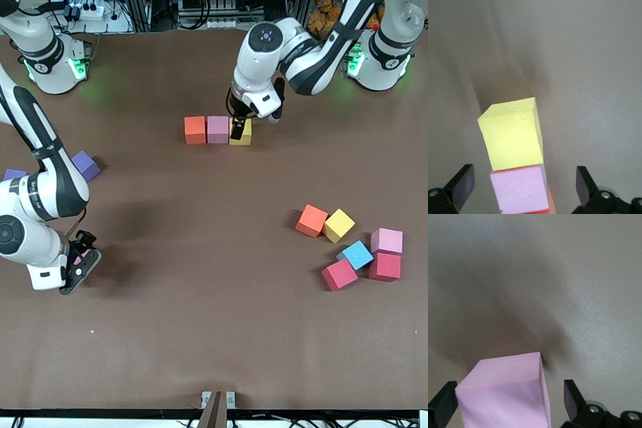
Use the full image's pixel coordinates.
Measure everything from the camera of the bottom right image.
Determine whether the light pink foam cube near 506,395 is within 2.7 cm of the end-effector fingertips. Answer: Nope
